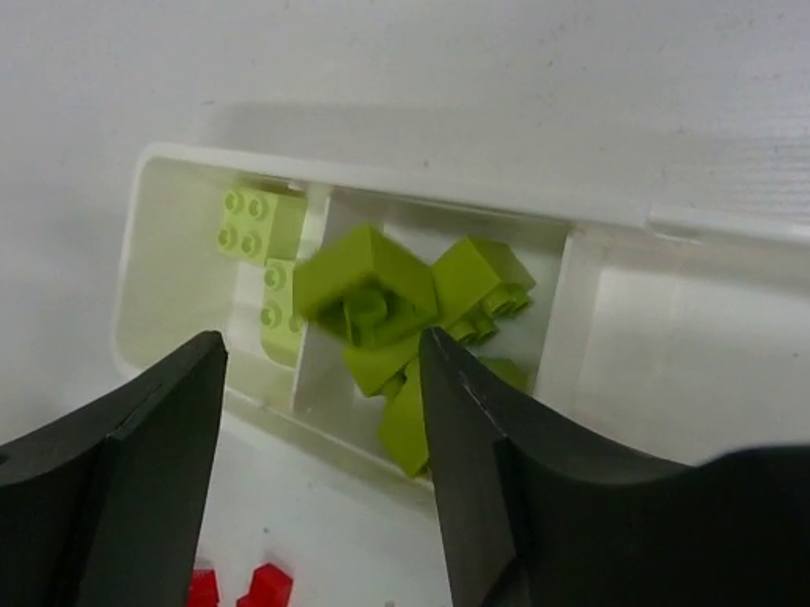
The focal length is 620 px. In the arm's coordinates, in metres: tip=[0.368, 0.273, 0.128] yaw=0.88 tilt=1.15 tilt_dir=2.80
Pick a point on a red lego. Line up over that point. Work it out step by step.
Red lego: pixel (271, 584)
Spot straight below the gripper: (489, 346)
Offset right in the picture ≈ -0.108 m
Offset up in the picture ≈ -0.101 m
Picture right, in the arm's axes = (cos(yaw), sin(yaw)) = (cos(0.88), sin(0.88)) = (0.637, 0.771)
Picture up, in the arm's axes = (-sin(yaw), cos(yaw)) = (-0.771, 0.637)
Move = offset right × picture right + offset up × picture up = -0.108 × (0.637, 0.771) + (-0.101) × (-0.771, 0.637) = (0.009, -0.148) m
Goal = tip + move = (0.368, 0.273) + (0.009, -0.148) = (0.377, 0.125) m
Length of the move = √(0.009² + (-0.148)²) = 0.148 m
Lined up before moving (within 0.02 m)? 0.148 ≥ 0.02, so no
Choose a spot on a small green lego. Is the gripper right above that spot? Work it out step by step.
Small green lego: pixel (365, 290)
Spot straight below the gripper: (489, 346)
Offset right in the picture ≈ -0.022 m
Offset up in the picture ≈ 0.018 m
Picture right, in the arm's axes = (cos(yaw), sin(yaw)) = (cos(0.88), sin(0.88)) = (0.637, 0.771)
Picture up, in the arm's axes = (-sin(yaw), cos(yaw)) = (-0.771, 0.637)
Move = offset right × picture right + offset up × picture up = -0.022 × (0.637, 0.771) + 0.018 × (-0.771, 0.637) = (-0.028, -0.005) m
Goal = tip + move = (0.368, 0.273) + (-0.028, -0.005) = (0.340, 0.268) m
Length of the move = √((-0.028)² + (-0.005)²) = 0.028 m
Lined up (within 0.02 m)? 0.028 ≥ 0.02, so no
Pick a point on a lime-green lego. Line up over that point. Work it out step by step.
Lime-green lego: pixel (261, 222)
Spot straight below the gripper: (489, 346)
Offset right in the picture ≈ -0.089 m
Offset up in the picture ≈ 0.055 m
Picture right, in the arm's axes = (cos(yaw), sin(yaw)) = (cos(0.88), sin(0.88)) = (0.637, 0.771)
Picture up, in the arm's axes = (-sin(yaw), cos(yaw)) = (-0.771, 0.637)
Move = offset right × picture right + offset up × picture up = -0.089 × (0.637, 0.771) + 0.055 × (-0.771, 0.637) = (-0.099, -0.034) m
Goal = tip + move = (0.368, 0.273) + (-0.099, -0.034) = (0.269, 0.239) m
Length of the move = √((-0.099)² + (-0.034)²) = 0.105 m
Lined up before moving (within 0.02 m)? 0.105 ≥ 0.02, so no
